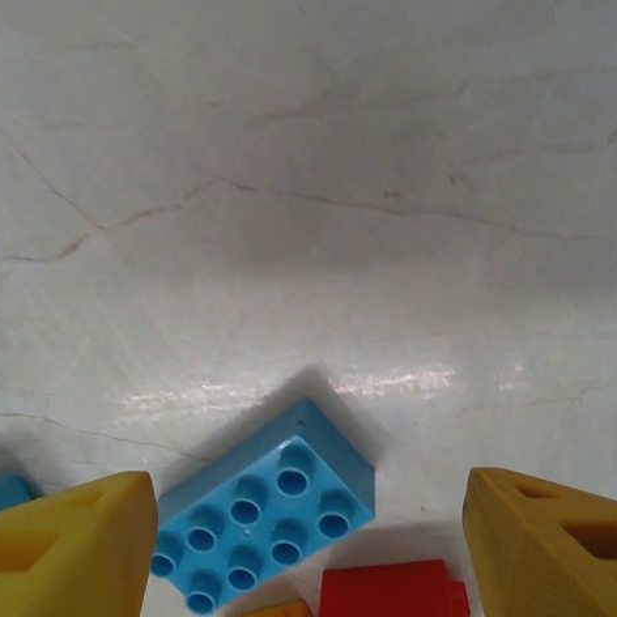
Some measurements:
1. In a photo editor, should I drag the red lego at pixel <408, 590> right or left to bring it horizontally closer to the blue brick at pixel <293, 489>?
left
2. Of the blue brick at pixel <293, 489> or the red lego at pixel <408, 590>, which one would someone be wrong to call the one on the left in this photo?
the red lego
3. If you swept your eyes down from the top edge of the picture, which of the red lego at pixel <408, 590> or the blue brick at pixel <293, 489> would you come to first?
the blue brick
